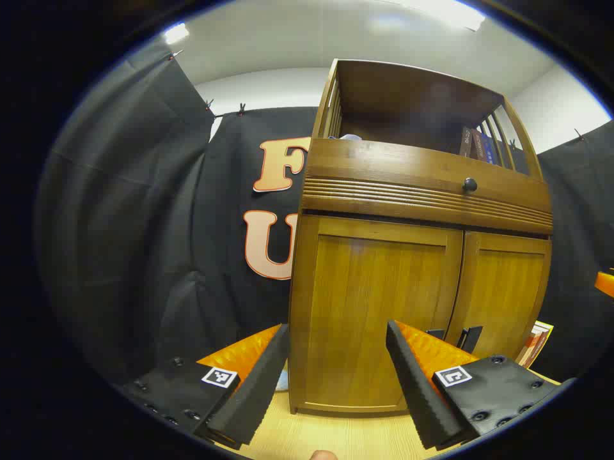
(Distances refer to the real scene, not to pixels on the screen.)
dist pixel (x=405, y=174) to pixel (x=287, y=293): 0.767m.
depth to pixel (x=444, y=174): 0.284m.
sensor-to-pixel (x=405, y=174) distance: 0.299m.
pixel (x=438, y=330) distance from viewpoint: 0.254m.
